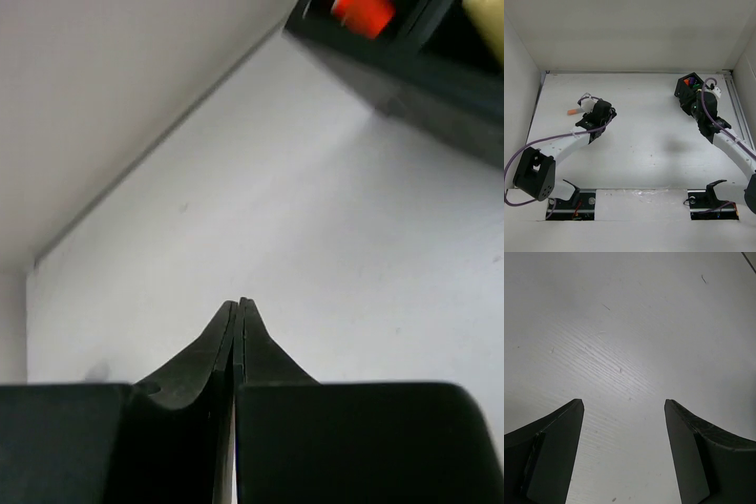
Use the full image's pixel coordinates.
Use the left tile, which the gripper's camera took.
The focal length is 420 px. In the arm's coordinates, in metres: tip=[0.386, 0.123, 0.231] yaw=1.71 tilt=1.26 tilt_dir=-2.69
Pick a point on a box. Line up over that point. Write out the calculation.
Box: pixel (441, 63)
Spot straight below the gripper: (450, 335)
Offset right in the image ≈ 0.058 m (measured parallel to the ground, though from here the point appears left of the landing spot)
Offset up in the image ≈ 0.116 m
Image right, in the arm's axes = (cos(yaw), sin(yaw)) = (cos(1.71), sin(1.71)) = (-0.139, 0.990)
Image up, in the arm's axes = (-sin(yaw), cos(yaw)) = (-0.990, -0.139)
Move = offset right × image right + offset up × image up = 0.058 × (-0.139, 0.990) + 0.116 × (-0.990, -0.139) = (-0.123, 0.041) m
Goal = tip + move = (0.386, 0.123) + (-0.123, 0.041) = (0.263, 0.164) m
Length of the move = √((-0.123)² + 0.041²) = 0.130 m
Lined up already (within 0.02 m)? 0.130 ≥ 0.02, so no
